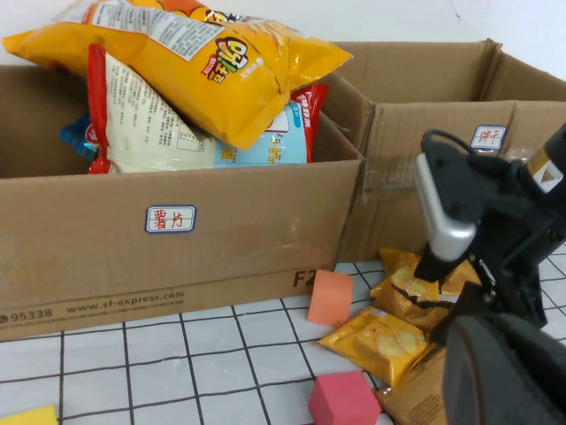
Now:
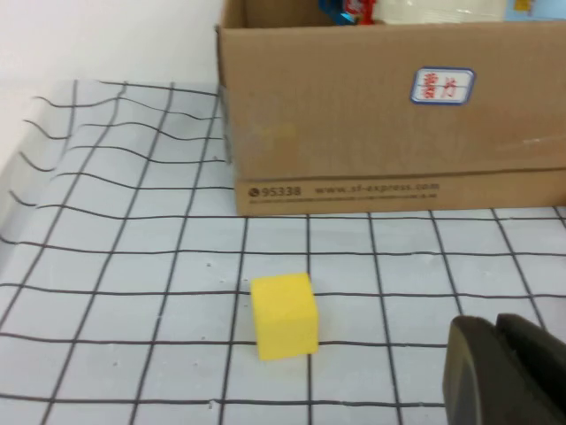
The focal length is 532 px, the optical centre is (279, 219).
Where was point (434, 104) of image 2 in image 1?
[166, 233]
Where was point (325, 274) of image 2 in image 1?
[77, 394]
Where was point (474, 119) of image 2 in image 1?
[203, 241]
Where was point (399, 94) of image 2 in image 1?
[134, 227]
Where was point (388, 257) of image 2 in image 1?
[140, 367]
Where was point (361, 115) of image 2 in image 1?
[102, 245]
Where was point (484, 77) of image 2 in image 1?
[205, 210]
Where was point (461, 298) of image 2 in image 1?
[201, 399]
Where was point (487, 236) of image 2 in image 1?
[226, 334]
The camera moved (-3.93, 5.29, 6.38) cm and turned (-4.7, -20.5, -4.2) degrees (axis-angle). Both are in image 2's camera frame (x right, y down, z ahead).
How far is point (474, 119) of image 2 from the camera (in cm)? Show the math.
Match in image 1: (203, 241)
Lens distortion: small
Without the rotation = (203, 241) rotated by (4.7, 20.5, 4.2) degrees = (396, 198)
Disparity in y = 198 − 119 = 79 px
Pixels from centre = 198 − 219 = -21 px
Depth = (focal length × move down − pixels from centre × move ahead) ÷ disparity = (532 × 5.29 − (-21) × 6.38) ÷ 79 = (2814.28 − (-133.98)) ÷ 79 = 2948.26 ÷ 79 = 37.3 cm
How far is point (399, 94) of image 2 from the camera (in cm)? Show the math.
Match in image 1: (134, 227)
Lens distortion: small
Without the rotation = (134, 227) rotated by (4.7, 20.5, 4.2) degrees = (329, 180)
Disparity in y = 180 − 94 = 86 px
Pixels from centre = 180 − 219 = -39 px
Depth = (focal length × move down − pixels from centre × move ahead) ÷ disparity = (532 × 5.29 − (-39) × 6.38) ÷ 86 = (2814.28 − (-248.82)) ÷ 86 = 3063.1 ÷ 86 = 35.6 cm
